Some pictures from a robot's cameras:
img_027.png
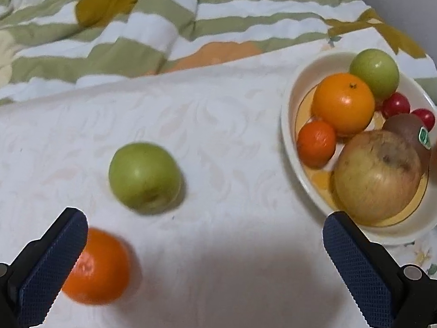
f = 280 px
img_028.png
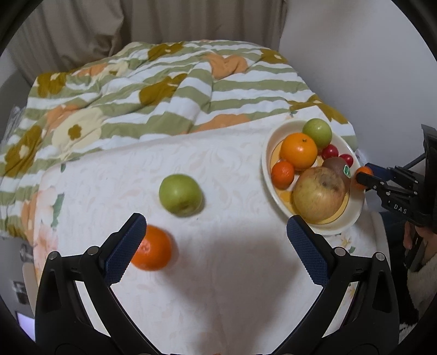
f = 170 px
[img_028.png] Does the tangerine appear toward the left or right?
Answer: left
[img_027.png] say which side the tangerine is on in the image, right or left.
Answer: left
